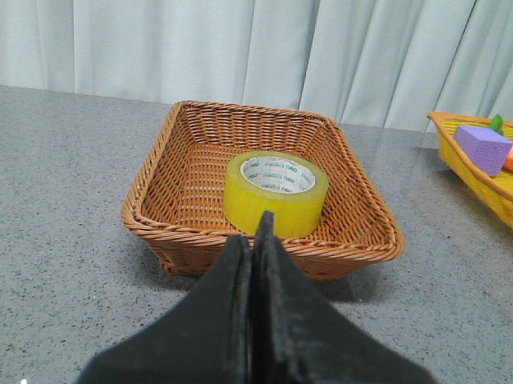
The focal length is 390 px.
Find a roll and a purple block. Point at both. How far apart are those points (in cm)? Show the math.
Roll: at (280, 183), depth ≈ 46.2 cm
Purple block: at (486, 148), depth ≈ 60.0 cm
Offset across the image ≈ 32.4 cm
Depth offset = 60.0 - 46.2 = 13.8 cm
Straight-line distance = sqrt(offset across the image^2 + depth offset^2) = sqrt(32.4^2 + 13.8^2) = 35.2 cm
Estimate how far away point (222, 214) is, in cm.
43.7
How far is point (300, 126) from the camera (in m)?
0.608
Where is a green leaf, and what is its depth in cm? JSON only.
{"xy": [495, 124], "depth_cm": 67.4}
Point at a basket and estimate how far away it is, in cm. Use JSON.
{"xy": [171, 208], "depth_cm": 42.1}
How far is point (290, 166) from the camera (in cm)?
45.1
